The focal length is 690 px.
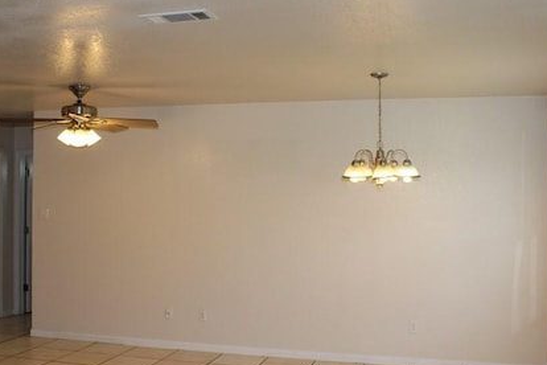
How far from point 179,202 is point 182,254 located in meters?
0.53

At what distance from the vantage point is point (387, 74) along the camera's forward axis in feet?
16.9

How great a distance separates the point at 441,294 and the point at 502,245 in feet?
2.29

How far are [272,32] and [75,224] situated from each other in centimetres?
437

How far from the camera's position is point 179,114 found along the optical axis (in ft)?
23.1

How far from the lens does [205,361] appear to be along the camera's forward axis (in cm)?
656

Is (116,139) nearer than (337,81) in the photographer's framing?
No

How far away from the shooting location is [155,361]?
21.4 ft

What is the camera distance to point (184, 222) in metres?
7.02

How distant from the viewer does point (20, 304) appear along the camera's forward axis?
8.77 metres

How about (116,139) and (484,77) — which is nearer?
(484,77)

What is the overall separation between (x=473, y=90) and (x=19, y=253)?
19.6ft

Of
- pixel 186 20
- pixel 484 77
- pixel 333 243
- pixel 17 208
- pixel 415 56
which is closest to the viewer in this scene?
pixel 186 20

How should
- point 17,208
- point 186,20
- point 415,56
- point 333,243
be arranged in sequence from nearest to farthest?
point 186,20 → point 415,56 → point 333,243 → point 17,208

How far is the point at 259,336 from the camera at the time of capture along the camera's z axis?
269 inches

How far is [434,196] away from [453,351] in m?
1.42

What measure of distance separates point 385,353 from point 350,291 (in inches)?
25.5

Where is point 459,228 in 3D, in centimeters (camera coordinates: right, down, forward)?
(169, 42, 642)

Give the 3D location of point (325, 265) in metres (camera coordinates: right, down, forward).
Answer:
(0.50, 0.80, 6.68)

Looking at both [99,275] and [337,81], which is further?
[99,275]

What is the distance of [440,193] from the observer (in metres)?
6.46

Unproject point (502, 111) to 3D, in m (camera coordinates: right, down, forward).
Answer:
(2.06, -0.64, 6.33)

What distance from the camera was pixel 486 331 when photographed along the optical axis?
6341mm
